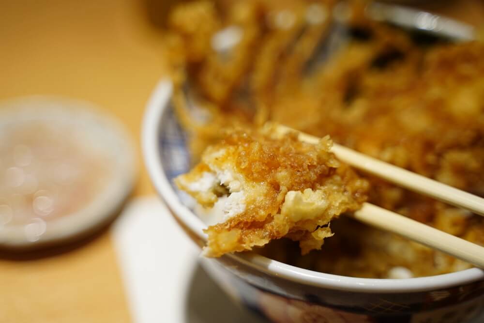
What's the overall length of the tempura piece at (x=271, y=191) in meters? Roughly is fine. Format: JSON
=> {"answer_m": 0.05}
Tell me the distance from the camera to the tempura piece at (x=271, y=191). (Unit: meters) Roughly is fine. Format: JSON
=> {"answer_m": 0.17}
